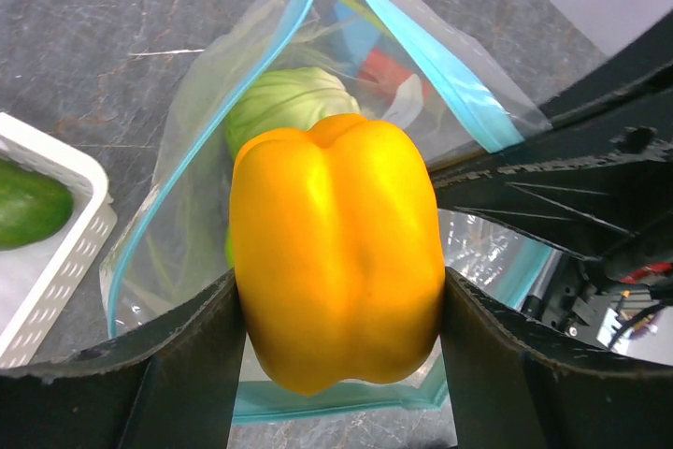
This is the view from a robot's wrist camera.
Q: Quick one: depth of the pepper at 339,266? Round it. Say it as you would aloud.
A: eleven centimetres
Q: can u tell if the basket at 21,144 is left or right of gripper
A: left
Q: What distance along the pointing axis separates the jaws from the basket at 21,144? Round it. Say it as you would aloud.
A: nine centimetres
